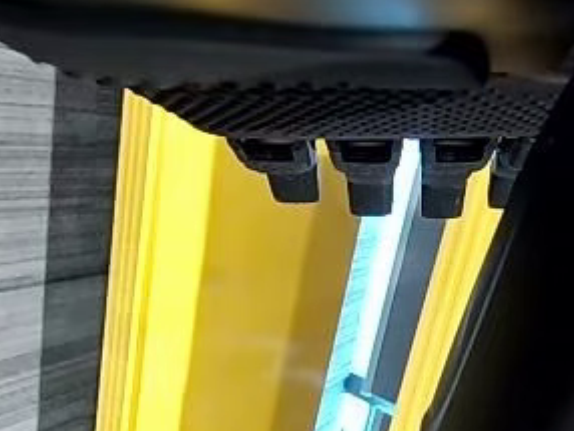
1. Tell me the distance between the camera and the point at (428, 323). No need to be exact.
0.50 m or so.
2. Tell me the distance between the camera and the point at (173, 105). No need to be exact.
0.09 m or so.
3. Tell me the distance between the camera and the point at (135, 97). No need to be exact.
0.68 m or so.
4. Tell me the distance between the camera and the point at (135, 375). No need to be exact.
0.75 m or so.
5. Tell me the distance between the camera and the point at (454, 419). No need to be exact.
0.07 m or so.
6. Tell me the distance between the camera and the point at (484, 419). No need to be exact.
0.06 m or so.
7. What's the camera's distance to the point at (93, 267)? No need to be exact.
Approximately 0.97 m.
